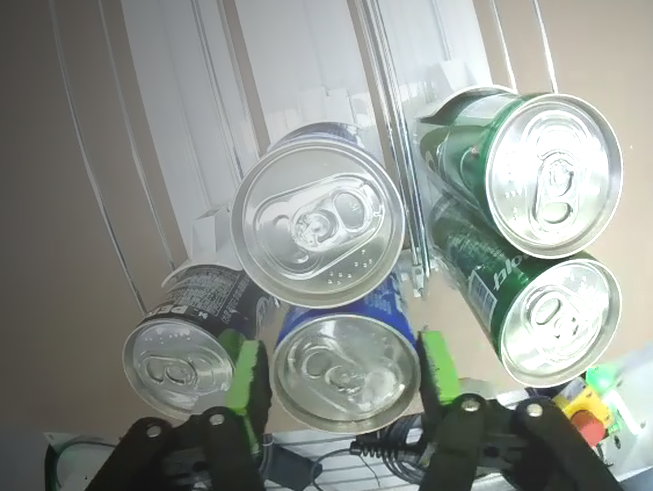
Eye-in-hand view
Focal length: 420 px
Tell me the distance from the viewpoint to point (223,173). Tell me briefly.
The range from the camera to point (223,173) is 10.0 inches.

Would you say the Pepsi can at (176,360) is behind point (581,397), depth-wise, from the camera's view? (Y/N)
N.

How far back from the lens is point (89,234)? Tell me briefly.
The camera sees point (89,234) at a depth of 10.9 inches.

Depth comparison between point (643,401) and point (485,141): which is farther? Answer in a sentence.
Checking point (643,401) against point (485,141), the farther from the camera turns out to be point (643,401).

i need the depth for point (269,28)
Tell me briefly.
The camera is separated from point (269,28) by 8.9 inches.

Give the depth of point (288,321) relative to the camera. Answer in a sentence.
As far as I can tell, point (288,321) is 5.4 inches from the camera.

